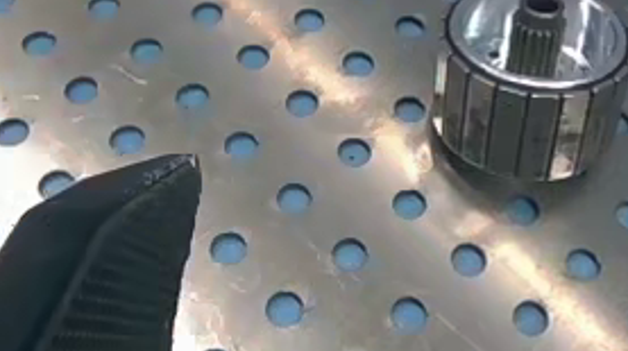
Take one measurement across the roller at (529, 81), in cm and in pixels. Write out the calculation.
Physical span ≈ 3.7 cm
Opposite edges: (439, 66), (622, 97)
Span in the image = √((622 − 439)² + (97 − 66)²) = 186 px
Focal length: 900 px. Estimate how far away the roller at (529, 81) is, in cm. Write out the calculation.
Depth = focal length × physical span ÷ span in the image = 900 × 3.7 ÷ 186 = 17.9 cm
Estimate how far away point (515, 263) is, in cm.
18.0
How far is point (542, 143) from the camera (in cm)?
17.5
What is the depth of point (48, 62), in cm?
19.6
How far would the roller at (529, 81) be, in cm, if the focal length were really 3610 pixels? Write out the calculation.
Depth = focal length × physical span ÷ span in the image = 3610 × 3.7 ÷ 186 = 71.8 cm
